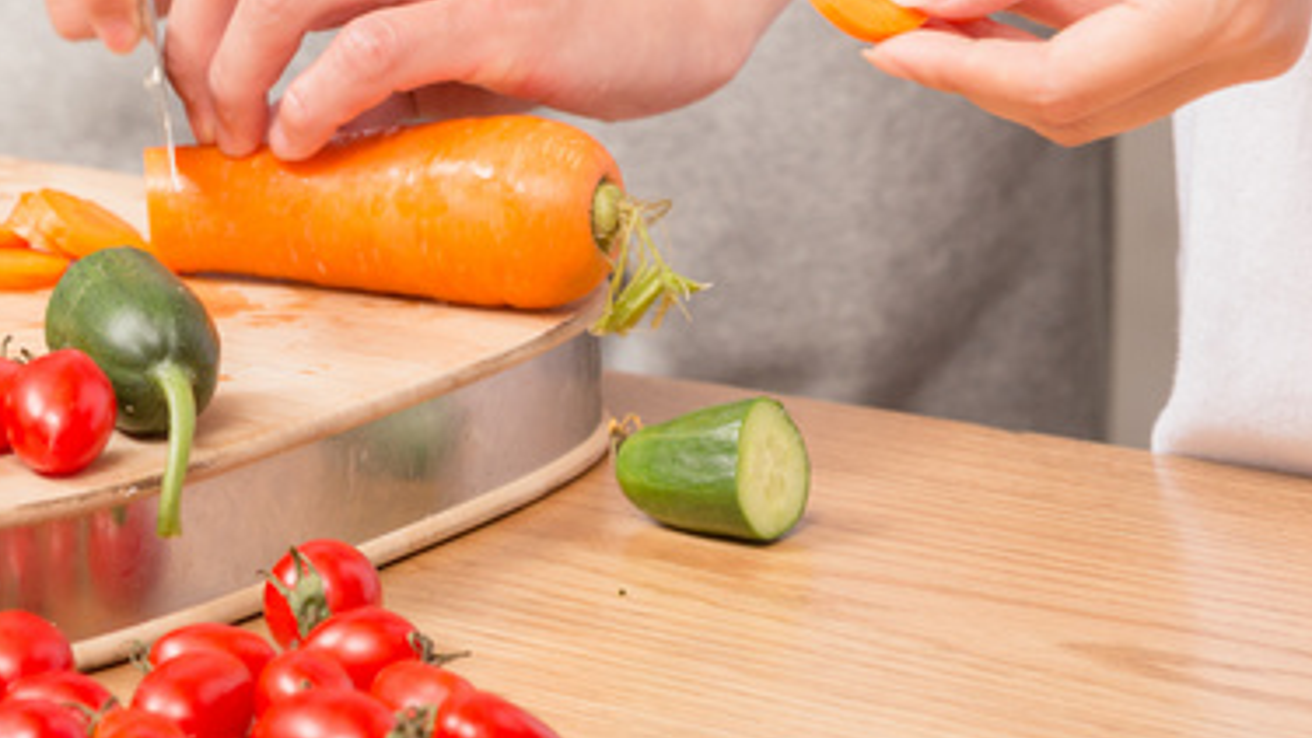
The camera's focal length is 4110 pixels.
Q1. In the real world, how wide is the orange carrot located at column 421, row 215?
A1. To grasp the orange carrot located at column 421, row 215, the gripper must open about 4.6 cm.

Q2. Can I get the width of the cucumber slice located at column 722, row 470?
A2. A grasp on the cucumber slice located at column 722, row 470 requires a jaw opening of about 3.2 cm.

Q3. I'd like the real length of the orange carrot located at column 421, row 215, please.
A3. Taking its longest dimension, the orange carrot located at column 421, row 215 measures about 14.9 cm.

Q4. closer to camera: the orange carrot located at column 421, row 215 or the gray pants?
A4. Of the orange carrot located at column 421, row 215 and the gray pants, the one in front from the camera's view is the orange carrot.

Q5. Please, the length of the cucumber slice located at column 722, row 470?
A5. In real life, the cucumber slice located at column 722, row 470 is about 4.8 cm long.

